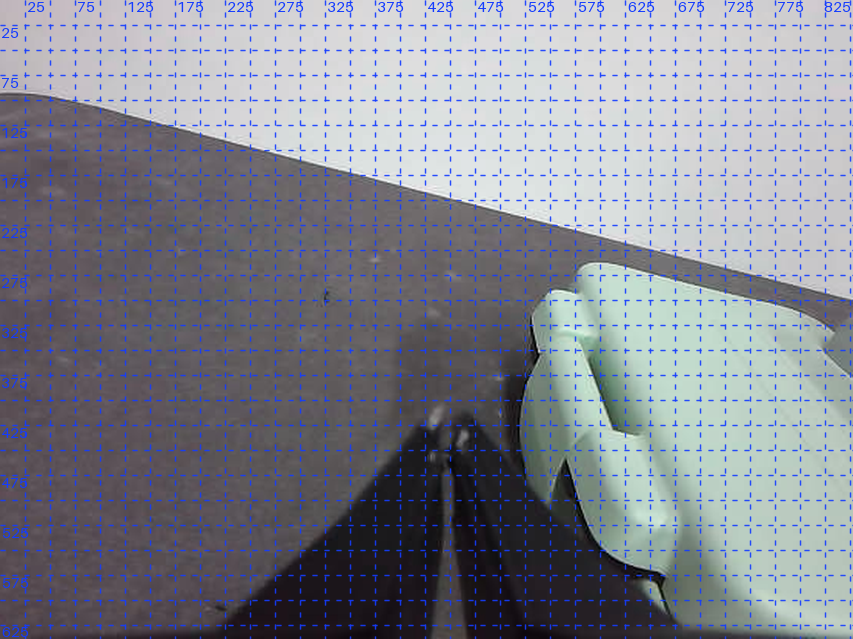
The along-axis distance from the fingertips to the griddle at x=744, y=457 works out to 12.3 cm.
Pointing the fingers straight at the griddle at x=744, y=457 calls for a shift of 11.3 cm to the right and 9.1 cm down.
